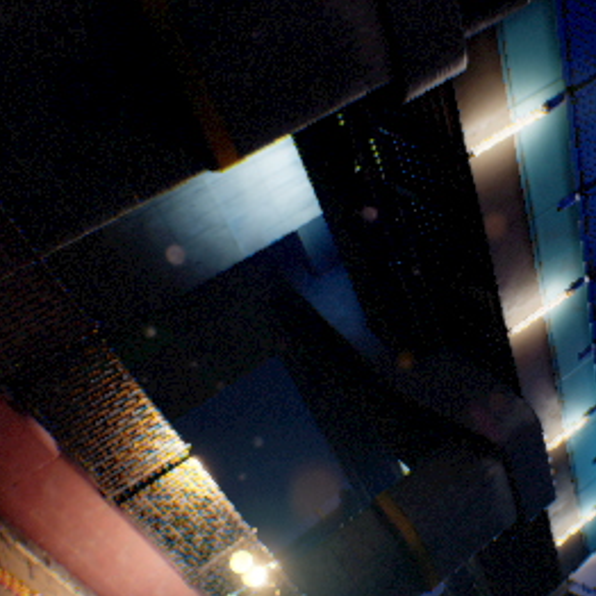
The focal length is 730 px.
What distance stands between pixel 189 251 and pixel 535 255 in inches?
418

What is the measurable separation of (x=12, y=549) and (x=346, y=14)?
8346 millimetres

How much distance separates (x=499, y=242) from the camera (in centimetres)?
1527

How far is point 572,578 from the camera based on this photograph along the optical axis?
2166 cm

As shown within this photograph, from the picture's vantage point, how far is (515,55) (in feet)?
43.0

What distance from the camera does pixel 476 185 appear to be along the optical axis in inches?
560

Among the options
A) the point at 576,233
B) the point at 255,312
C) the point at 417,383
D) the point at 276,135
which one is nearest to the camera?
the point at 276,135

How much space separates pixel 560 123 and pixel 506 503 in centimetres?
1029

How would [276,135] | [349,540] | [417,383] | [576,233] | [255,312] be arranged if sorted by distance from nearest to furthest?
[276,135] → [576,233] → [349,540] → [417,383] → [255,312]

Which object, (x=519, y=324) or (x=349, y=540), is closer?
(x=519, y=324)

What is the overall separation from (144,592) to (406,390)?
32.1ft

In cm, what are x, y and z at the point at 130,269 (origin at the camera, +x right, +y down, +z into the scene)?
(-442, -79, 2196)

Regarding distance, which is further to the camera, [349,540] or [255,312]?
[255,312]

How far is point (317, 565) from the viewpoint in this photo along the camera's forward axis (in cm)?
1782

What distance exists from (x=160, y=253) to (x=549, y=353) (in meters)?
11.4

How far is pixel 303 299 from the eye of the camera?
2458cm

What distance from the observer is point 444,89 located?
13929 mm

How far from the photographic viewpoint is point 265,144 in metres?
11.2

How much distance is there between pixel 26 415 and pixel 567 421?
15103mm

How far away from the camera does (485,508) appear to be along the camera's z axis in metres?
18.6

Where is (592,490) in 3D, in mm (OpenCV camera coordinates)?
(9797, 6375, 22568)

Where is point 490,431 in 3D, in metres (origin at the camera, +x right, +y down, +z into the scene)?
(4.98, 3.40, 17.90)

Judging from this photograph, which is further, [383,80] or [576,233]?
[576,233]
